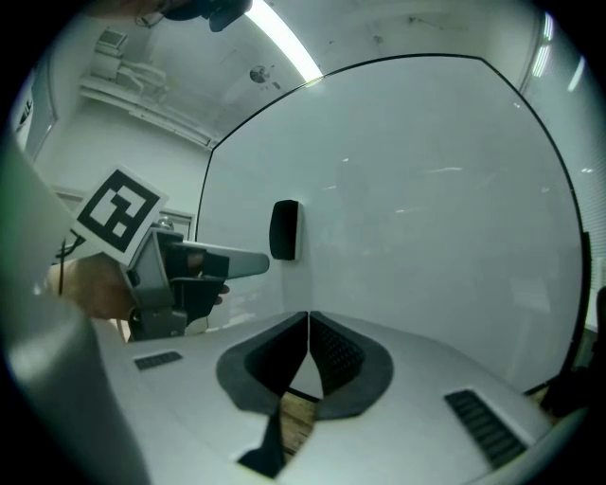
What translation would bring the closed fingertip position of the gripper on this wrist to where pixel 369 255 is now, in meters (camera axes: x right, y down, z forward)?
(0.103, -0.032, 0.100)

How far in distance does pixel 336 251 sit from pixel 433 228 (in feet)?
0.497

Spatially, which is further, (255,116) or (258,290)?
(255,116)

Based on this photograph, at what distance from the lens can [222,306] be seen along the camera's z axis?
380mm

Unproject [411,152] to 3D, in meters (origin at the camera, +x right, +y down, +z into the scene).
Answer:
(0.175, -0.149, 0.184)

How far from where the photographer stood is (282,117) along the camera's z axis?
0.345m

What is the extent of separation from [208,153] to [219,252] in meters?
2.673

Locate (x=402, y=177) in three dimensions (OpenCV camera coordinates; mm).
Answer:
(153, -101, 190)

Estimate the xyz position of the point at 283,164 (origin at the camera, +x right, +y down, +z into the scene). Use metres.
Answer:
(-0.054, -0.183, 0.314)

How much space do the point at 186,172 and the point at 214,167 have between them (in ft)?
6.040

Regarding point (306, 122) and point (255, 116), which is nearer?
point (306, 122)

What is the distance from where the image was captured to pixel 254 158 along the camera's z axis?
1.234 feet

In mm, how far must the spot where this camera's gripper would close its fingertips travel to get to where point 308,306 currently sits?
154

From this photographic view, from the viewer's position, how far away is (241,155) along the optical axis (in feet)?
1.359

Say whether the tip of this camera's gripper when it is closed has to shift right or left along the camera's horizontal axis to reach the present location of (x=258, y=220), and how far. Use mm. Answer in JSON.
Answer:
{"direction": "left", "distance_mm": 106}

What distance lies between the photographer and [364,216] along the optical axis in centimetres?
21.6

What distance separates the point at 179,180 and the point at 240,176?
6.706 feet

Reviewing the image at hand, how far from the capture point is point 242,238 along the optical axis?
354 millimetres

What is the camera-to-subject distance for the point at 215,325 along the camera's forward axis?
1.316 ft

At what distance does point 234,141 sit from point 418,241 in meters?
0.667

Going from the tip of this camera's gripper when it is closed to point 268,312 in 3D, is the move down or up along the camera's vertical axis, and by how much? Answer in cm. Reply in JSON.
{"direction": "down", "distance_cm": 10.2}

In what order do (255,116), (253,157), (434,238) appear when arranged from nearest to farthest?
1. (434,238)
2. (253,157)
3. (255,116)

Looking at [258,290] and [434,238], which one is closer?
[434,238]

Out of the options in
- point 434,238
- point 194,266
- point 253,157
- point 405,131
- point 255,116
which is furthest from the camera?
point 255,116

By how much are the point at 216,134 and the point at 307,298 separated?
93.31 inches

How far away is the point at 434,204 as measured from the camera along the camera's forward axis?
0.542ft

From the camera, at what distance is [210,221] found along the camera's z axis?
46.0 cm
